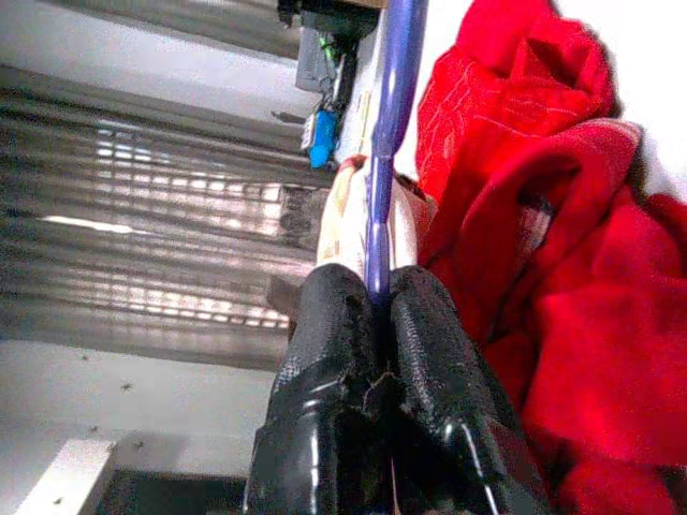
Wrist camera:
How much more distant than pixel (434, 291) is pixel (558, 68)? Use cm. Format: JSON
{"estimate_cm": 17.0}

Work out how far pixel (590, 275) is from pixel (556, 60). Use cm. Format: JSON
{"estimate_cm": 14.6}

Which one is less deep in the scene, pixel (496, 73) or pixel (590, 275)? Format: JSON
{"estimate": "pixel (590, 275)"}

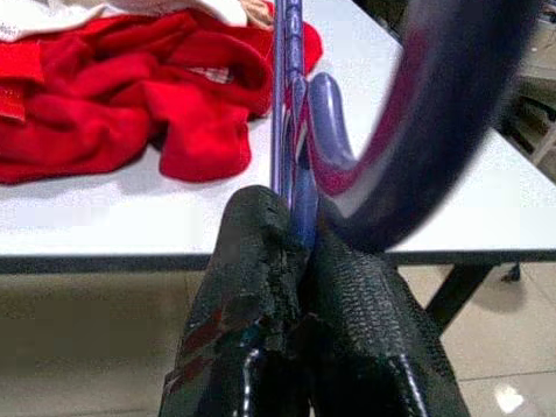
How much more distant than pixel (212, 288) is pixel (162, 252)? Use cm. Format: JSON
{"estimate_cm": 20.9}

Work out how far pixel (492, 80) is from pixel (212, 288). Use cm. Format: JSON
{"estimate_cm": 4.4}

Which one is less deep in the scene, pixel (167, 0) or pixel (67, 37)? Format: JSON
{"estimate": "pixel (67, 37)"}

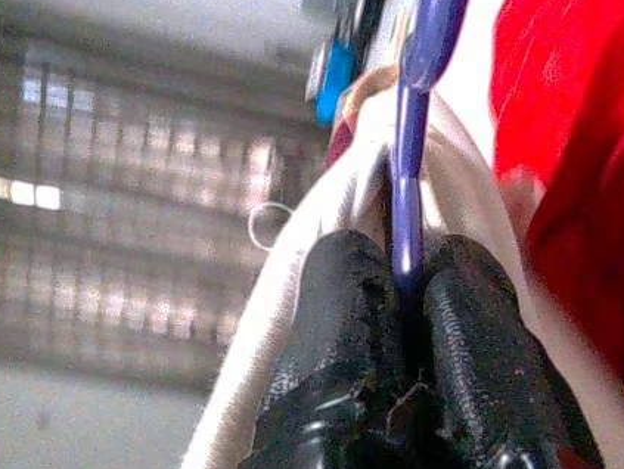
How much more distant than pixel (500, 311) is pixel (462, 193)? Use cm. Format: JSON
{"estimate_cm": 3.9}

Work out how far pixel (500, 311) is from pixel (320, 294). Use cm. Format: JSON
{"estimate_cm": 2.2}

Which one is less deep in the scene, pixel (444, 419) or pixel (469, 257)? Format: JSON
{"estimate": "pixel (444, 419)"}

